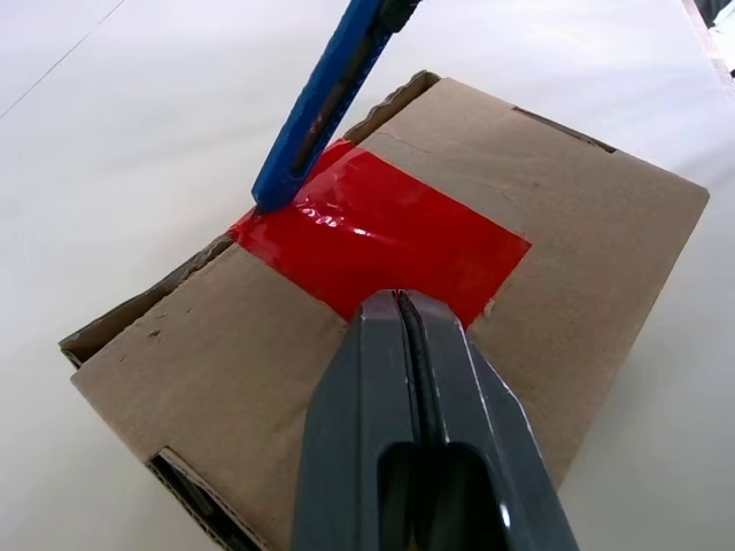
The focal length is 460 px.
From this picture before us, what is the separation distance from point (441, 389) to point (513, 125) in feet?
0.364

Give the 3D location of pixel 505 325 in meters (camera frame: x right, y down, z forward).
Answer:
(0.033, 0.012, 0.108)

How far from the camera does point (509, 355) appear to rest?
0.104 metres

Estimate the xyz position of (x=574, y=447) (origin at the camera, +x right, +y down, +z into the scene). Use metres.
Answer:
(0.042, 0.035, 0.092)

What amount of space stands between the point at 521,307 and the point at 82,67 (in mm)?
274

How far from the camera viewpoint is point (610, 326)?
10.7cm

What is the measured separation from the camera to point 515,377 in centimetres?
10.2

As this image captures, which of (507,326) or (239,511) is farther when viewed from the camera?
(507,326)

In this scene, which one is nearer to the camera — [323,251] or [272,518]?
[272,518]

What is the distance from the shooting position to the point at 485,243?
0.119 metres

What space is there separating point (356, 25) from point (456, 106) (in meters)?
0.061

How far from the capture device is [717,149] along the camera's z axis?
8.26 inches

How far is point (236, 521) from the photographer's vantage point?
3.07 inches

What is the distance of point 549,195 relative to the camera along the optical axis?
0.128 meters

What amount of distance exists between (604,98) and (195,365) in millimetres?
240

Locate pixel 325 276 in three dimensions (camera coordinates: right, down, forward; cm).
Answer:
(-1.0, 0.0, 11.0)

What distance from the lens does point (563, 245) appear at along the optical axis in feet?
0.390

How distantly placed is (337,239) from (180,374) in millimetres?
49

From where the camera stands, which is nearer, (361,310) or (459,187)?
(361,310)

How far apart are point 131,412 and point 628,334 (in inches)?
4.38

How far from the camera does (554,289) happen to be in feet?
0.367
